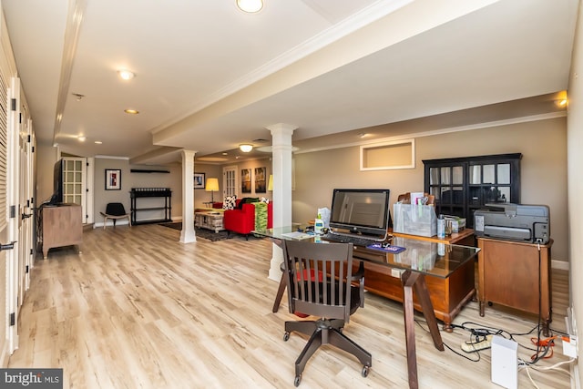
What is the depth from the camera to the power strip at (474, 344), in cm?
197.2
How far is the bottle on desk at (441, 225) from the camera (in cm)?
253.3
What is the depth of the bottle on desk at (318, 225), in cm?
270.5
